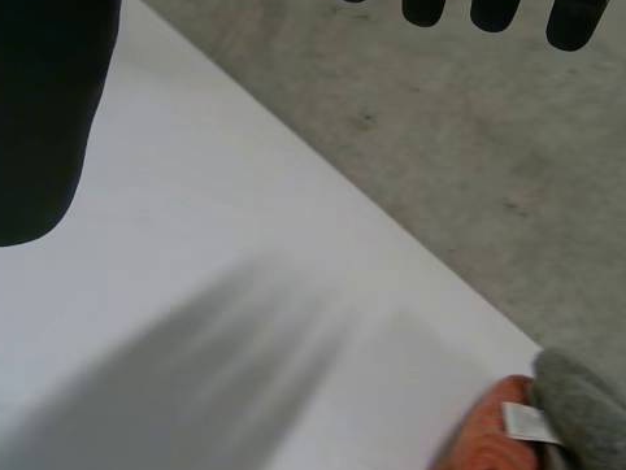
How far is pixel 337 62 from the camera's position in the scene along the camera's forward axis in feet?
2.03

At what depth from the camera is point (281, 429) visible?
11.31 inches

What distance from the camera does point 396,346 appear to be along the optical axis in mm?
418

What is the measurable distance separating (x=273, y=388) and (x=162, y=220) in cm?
14.2

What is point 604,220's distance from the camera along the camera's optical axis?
0.56 metres

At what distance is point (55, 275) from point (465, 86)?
1.553 feet

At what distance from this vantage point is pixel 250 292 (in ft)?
1.17

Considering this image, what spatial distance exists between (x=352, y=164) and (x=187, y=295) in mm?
376

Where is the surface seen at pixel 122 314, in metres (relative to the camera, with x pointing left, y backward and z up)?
(0.102, -0.282, -0.043)

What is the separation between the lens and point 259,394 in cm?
29.6

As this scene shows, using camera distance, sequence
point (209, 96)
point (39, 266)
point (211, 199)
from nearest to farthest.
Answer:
point (39, 266), point (211, 199), point (209, 96)

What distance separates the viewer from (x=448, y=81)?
580 millimetres

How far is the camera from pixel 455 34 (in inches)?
22.15

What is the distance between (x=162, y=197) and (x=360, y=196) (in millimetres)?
303

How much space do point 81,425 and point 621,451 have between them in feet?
0.86

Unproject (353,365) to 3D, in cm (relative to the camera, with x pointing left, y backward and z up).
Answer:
(-2.9, -36.4, -9.1)

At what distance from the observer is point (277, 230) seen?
1.455ft

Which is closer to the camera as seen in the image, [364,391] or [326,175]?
[364,391]

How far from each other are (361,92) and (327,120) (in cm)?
5.6

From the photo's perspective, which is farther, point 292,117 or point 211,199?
point 292,117

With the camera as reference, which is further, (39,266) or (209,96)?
(209,96)

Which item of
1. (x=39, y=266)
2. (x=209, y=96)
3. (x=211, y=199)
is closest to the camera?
(x=39, y=266)

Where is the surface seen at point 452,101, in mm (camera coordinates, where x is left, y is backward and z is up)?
(-163, -585, 156)
